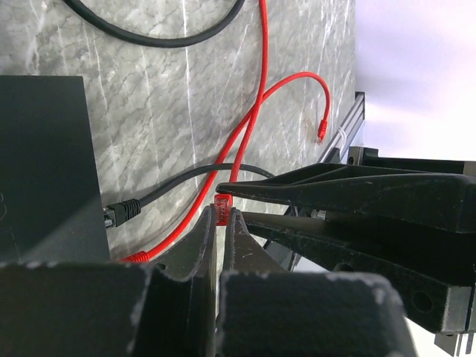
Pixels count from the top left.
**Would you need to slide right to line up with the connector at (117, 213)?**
Nope

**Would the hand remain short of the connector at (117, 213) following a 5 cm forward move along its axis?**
Nope

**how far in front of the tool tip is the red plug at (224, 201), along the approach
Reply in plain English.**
Estimated 0.8 cm.

